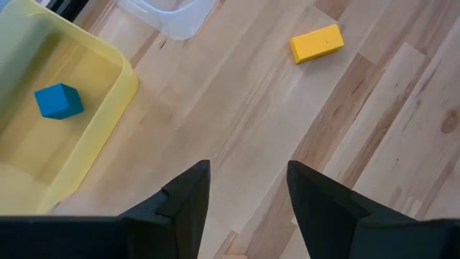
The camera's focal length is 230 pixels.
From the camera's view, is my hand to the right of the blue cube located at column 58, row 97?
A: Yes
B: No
A
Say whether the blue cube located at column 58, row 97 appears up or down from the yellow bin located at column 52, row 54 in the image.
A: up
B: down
B
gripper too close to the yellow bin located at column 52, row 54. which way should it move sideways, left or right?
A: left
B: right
B
